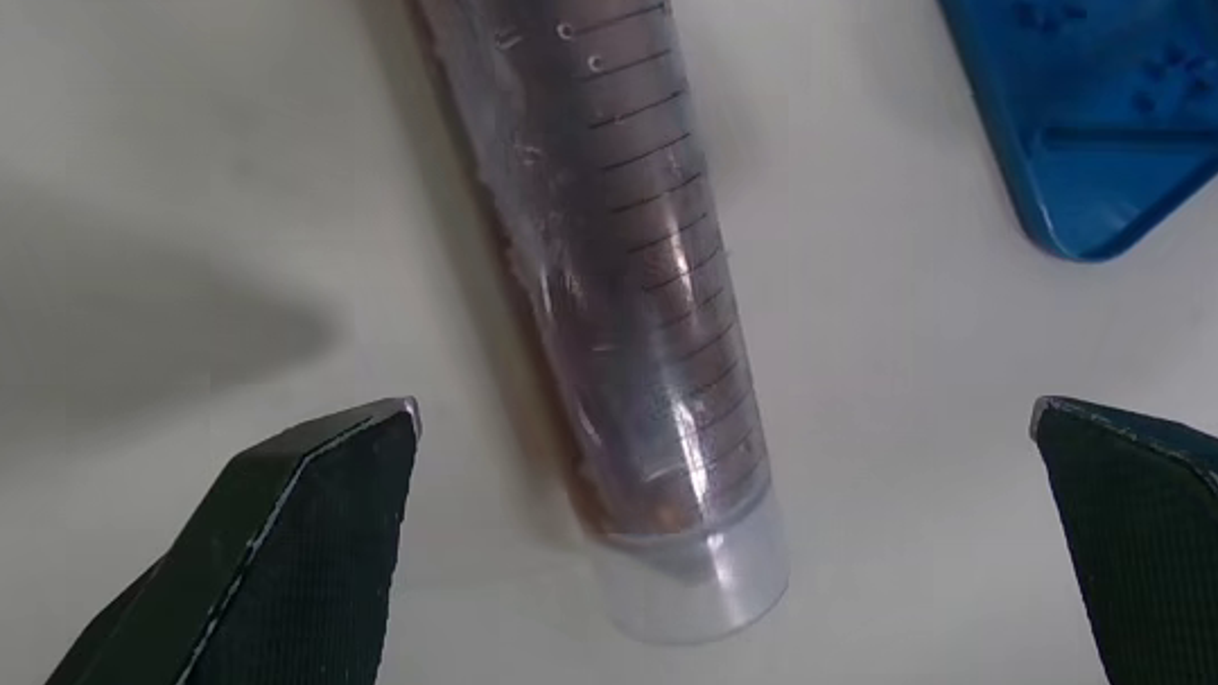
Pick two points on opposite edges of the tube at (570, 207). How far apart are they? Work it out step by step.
Real size ≈ 2.7 cm
Opposite edges: (493, 234), (705, 163)
Size in pixels = sqrt((705 - 493)^2 + (234 - 163)^2) = 224 px
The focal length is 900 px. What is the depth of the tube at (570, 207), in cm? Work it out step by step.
Distance = focal length * real size / size in pixels = 900 * 2.7 / 224 = 10.8 cm
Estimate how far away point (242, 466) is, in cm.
7.7
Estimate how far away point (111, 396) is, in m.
0.10
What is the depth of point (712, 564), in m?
0.12
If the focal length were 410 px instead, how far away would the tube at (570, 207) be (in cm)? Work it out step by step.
Distance = focal length * real size / size in pixels = 410 * 2.7 / 224 = 4.9 cm
